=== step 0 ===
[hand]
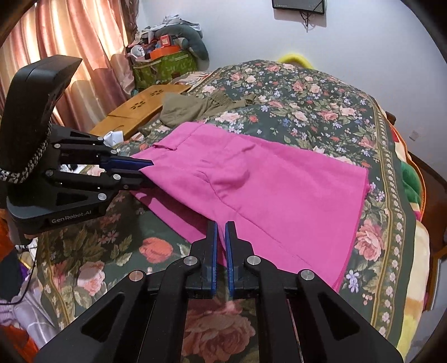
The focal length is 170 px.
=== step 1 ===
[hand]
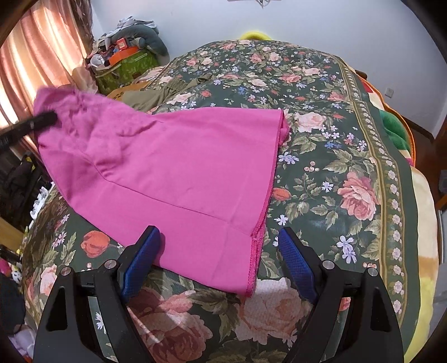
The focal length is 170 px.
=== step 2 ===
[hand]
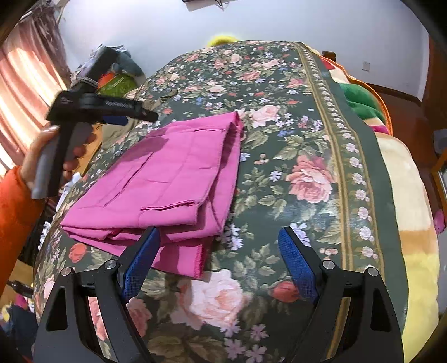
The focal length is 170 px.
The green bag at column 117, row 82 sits 48.7 inches from the camera.
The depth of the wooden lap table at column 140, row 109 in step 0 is 27.1 inches.
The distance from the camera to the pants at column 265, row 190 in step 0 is 8.1 inches.
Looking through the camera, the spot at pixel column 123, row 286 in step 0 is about 2.3 inches away.
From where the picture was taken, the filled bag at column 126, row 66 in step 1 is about 42.6 inches away.
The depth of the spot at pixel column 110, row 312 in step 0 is 1.8 inches.
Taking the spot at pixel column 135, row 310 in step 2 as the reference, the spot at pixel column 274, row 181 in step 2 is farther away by 3.5 inches.
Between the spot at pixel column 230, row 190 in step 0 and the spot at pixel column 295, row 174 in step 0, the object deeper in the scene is the spot at pixel column 295, row 174 in step 0.
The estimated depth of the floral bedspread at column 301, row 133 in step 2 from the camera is 7.8 inches.
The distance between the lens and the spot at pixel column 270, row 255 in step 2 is 5.0 inches.
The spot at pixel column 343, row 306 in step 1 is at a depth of 3.1 inches.
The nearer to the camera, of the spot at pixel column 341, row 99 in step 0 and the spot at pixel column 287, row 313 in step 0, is the spot at pixel column 287, row 313 in step 0.
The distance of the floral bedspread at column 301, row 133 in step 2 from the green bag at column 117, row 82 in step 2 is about 69.4 inches.
